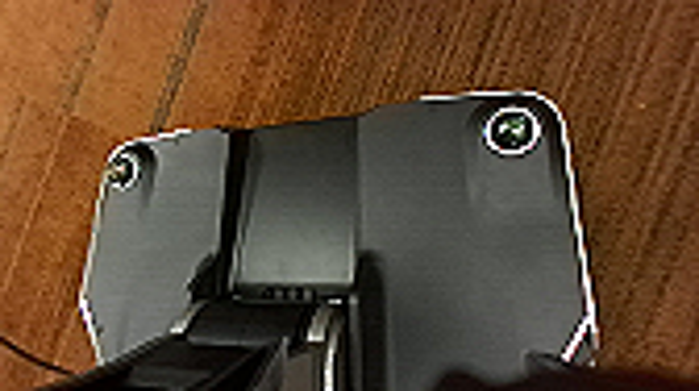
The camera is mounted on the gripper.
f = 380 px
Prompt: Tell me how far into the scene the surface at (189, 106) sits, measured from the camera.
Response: 86.0 centimeters

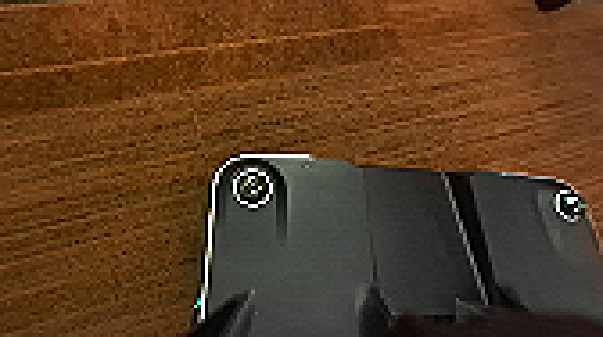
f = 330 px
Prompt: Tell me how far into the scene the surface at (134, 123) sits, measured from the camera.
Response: 71.6 centimeters

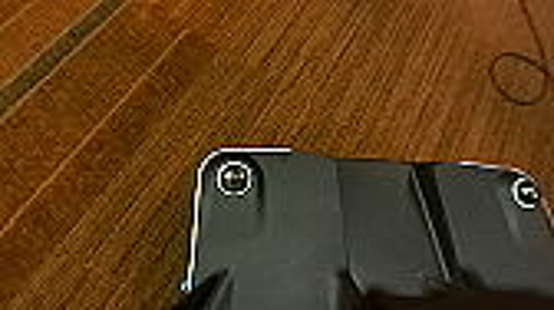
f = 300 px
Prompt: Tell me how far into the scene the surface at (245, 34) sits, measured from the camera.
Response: 86.5 centimeters

